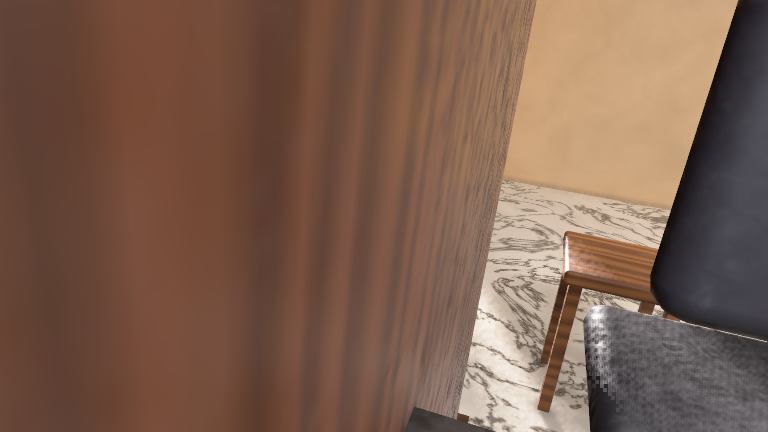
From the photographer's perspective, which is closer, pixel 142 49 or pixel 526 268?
pixel 142 49

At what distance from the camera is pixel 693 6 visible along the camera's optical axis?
10.854 ft

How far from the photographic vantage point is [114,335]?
0.090 metres

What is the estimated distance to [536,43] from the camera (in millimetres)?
3660

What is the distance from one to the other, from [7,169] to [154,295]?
0.128 feet

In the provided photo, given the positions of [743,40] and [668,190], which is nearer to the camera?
[743,40]

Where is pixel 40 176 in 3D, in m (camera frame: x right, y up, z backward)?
(-0.047, 0.005, -0.071)

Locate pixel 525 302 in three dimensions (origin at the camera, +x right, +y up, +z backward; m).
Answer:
(0.615, -0.376, -2.263)

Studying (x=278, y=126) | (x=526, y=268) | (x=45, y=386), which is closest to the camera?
(x=45, y=386)

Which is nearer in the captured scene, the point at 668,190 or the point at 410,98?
the point at 410,98

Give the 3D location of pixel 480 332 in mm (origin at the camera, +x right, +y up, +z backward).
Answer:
(372, -450, -2007)

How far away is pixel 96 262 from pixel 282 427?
11.4cm

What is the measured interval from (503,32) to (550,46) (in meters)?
3.377

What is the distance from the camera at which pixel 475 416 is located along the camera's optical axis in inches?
62.04

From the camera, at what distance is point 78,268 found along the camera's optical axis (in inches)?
3.15

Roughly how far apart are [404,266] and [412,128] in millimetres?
92

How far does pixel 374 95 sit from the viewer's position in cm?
19.8

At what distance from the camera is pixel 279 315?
15.5 centimetres

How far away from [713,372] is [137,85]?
1.092 m

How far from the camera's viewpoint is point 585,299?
234.3cm

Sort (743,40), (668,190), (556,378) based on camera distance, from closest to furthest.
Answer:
(743,40)
(556,378)
(668,190)

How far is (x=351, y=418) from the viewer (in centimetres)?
26.7
